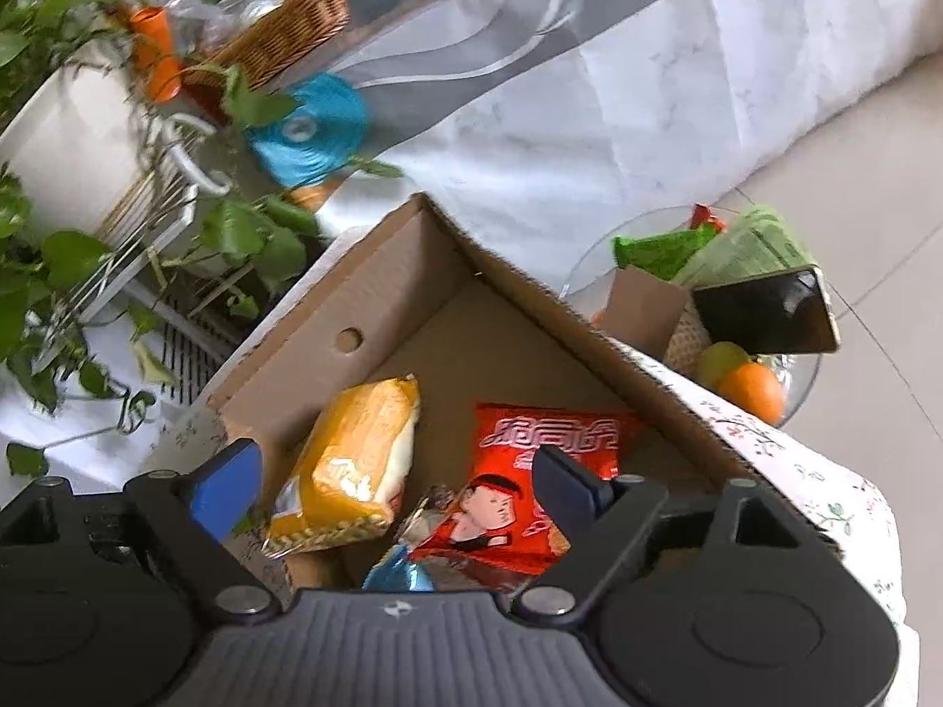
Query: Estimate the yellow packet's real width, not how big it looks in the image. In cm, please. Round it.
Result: 5 centimetres.
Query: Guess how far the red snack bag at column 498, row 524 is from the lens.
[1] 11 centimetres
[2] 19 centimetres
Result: 2
